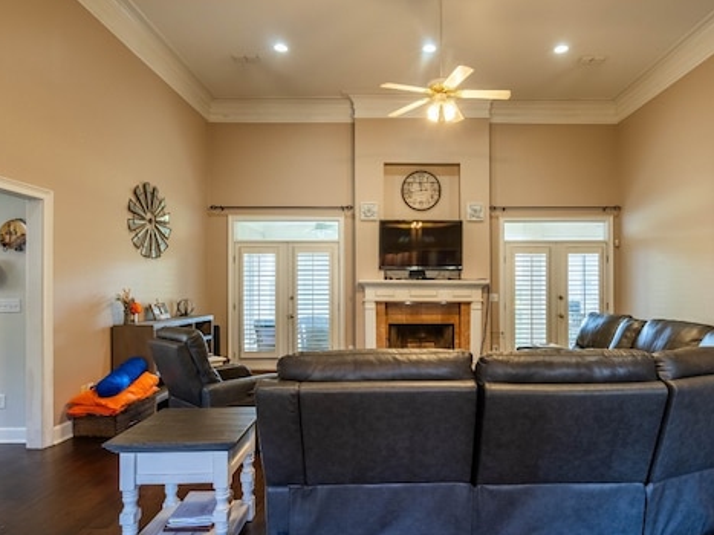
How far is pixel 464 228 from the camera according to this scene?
618cm

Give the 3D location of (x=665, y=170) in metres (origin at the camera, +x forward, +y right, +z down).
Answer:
(5.08, 3.83, -1.20)

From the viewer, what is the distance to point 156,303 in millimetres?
5149

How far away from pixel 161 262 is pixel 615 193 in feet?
20.5

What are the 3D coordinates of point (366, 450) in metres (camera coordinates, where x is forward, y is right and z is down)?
(1.74, 0.04, 0.74)

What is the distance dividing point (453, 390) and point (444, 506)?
0.54m

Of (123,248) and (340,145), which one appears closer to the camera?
(123,248)

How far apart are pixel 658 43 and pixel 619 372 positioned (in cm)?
473

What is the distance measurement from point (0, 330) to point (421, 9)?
15.2 ft

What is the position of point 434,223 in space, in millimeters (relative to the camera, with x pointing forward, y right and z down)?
(6156, 1136, -614)

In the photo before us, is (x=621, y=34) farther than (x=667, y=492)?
Yes

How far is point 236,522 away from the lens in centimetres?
218

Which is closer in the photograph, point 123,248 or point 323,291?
point 123,248

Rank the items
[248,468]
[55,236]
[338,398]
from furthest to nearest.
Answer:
[55,236]
[248,468]
[338,398]

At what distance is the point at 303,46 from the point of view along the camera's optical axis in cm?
504

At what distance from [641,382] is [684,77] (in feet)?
15.8

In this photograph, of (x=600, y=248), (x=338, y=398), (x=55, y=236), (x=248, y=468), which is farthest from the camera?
(x=600, y=248)

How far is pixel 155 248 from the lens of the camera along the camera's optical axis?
5180 millimetres

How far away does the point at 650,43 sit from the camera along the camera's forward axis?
466 cm

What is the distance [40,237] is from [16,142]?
0.70 m

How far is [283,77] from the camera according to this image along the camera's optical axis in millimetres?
5803

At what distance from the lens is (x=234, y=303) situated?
261 inches

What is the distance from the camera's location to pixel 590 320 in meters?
4.95
